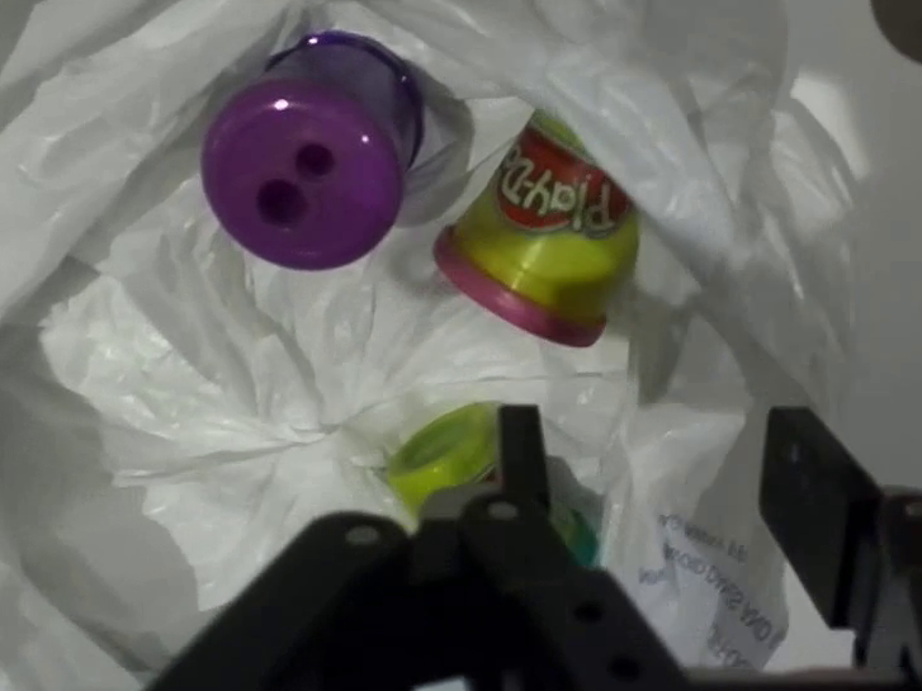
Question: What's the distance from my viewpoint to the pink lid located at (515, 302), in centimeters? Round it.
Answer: 23 cm

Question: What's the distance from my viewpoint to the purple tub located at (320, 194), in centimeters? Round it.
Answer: 21 cm

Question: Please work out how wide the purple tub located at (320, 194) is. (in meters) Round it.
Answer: 0.04 m

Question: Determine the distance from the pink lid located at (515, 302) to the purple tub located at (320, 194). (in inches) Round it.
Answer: 2 in

